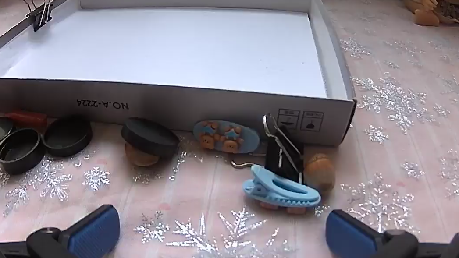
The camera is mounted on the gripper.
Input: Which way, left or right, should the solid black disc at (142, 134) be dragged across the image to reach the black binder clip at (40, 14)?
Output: left
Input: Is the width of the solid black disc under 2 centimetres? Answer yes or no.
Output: no
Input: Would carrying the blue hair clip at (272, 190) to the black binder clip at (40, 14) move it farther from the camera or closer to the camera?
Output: farther
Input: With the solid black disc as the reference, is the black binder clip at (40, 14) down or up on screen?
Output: up
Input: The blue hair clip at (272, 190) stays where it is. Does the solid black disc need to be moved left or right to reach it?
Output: right
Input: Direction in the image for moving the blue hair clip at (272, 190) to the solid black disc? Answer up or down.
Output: up
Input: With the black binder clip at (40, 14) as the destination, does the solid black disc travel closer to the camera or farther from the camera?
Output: farther
